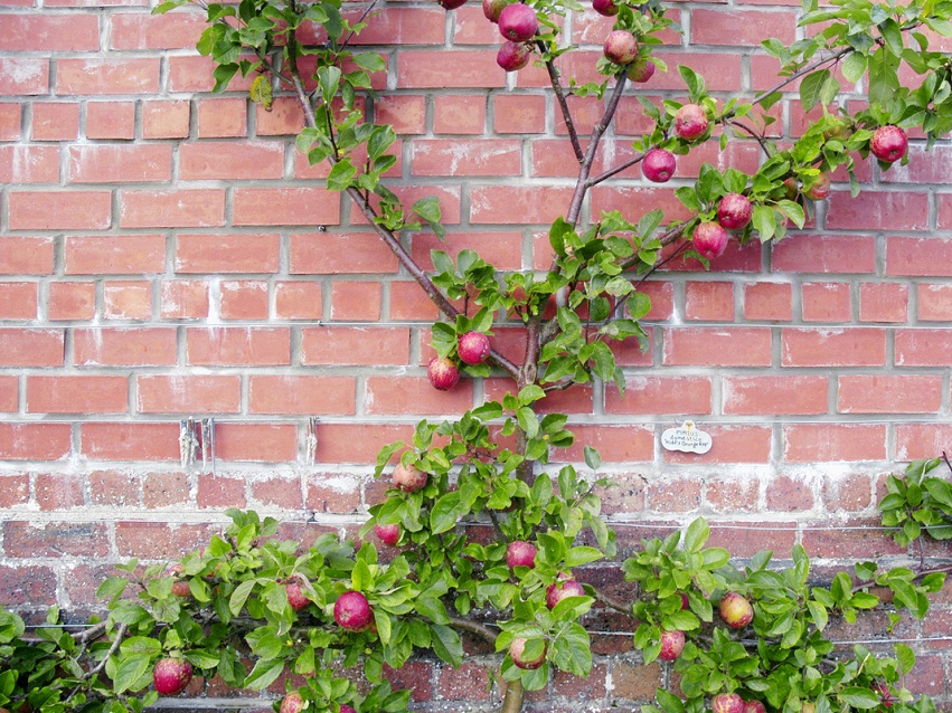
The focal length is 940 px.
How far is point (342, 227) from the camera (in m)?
1.928
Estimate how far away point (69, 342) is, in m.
1.933
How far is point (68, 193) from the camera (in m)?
1.936
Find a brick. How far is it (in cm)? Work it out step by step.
Position in the image: (355, 347)
Edge pixels: (301, 345), (408, 347)
Size in the image = sqrt((408 - 301)^2 + (347 - 345)^2) = 107 px
Actual size ≈ 22.0 cm
Depth = focal length * actual size / size in the image = 940 * 22.0 / 107 = 193.3 cm
